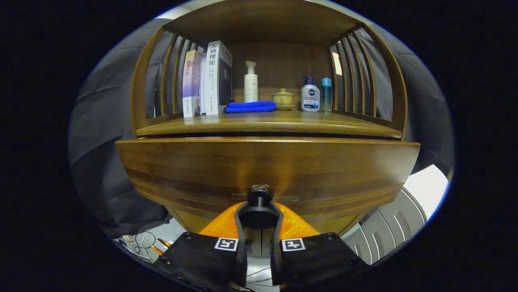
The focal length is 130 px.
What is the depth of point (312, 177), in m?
0.142
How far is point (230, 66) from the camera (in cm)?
36.5
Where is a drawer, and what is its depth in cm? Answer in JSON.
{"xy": [267, 170], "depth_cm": 14.1}
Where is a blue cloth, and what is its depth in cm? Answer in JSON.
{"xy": [251, 106], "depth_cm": 33.3}
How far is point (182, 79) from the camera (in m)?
0.278
